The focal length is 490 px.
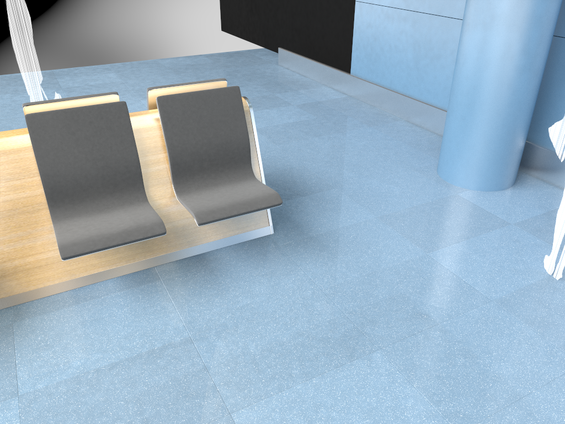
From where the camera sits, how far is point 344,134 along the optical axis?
15.3 feet

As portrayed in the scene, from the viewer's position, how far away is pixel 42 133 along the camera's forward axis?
2427mm

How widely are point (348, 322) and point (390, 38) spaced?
3.57m

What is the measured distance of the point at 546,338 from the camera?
2313 mm

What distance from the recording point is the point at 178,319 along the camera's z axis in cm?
242

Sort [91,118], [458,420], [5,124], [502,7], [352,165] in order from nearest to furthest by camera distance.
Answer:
[458,420] → [91,118] → [502,7] → [352,165] → [5,124]

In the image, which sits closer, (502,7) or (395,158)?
(502,7)

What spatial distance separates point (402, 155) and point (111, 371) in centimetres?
301

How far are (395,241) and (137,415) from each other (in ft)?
5.92

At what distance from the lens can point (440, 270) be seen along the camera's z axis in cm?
278

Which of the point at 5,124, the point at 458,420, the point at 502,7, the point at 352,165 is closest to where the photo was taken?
the point at 458,420

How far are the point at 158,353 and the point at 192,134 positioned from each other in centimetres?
120

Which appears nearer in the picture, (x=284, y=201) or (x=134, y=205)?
(x=134, y=205)

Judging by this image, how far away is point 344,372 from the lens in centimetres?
213

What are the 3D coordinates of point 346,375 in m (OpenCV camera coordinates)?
(0.28, 0.71, 2.12)

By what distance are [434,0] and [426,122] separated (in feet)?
3.62

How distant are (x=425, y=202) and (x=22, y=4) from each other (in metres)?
3.02

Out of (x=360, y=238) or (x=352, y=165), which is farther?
(x=352, y=165)

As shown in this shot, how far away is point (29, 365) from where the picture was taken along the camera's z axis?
2.16m

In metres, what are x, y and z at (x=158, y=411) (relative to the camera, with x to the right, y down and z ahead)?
(-0.50, 0.80, 1.95)

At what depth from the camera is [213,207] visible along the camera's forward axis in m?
2.58

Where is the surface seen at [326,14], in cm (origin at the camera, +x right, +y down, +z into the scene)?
(59, -262, 649)

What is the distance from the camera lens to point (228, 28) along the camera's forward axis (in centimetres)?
947
